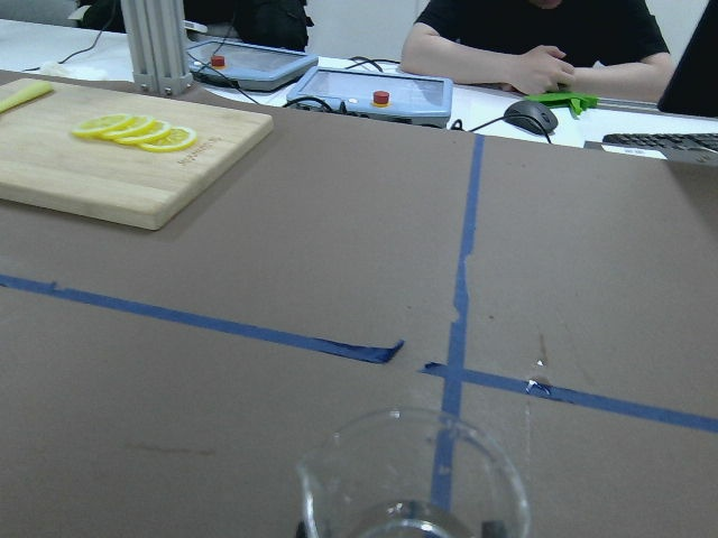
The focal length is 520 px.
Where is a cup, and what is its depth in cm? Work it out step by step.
Location: (402, 473)
Opposite edges: (300, 472), (516, 472)
Apparent span = 516 - 300 = 216 px
True span ~ 10.3 cm
Depth = focal length * true span / apparent span = 520 * 10.3 / 216 = 24.8 cm
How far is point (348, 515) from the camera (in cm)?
20.7
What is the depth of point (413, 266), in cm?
38.9
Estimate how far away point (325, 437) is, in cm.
26.0
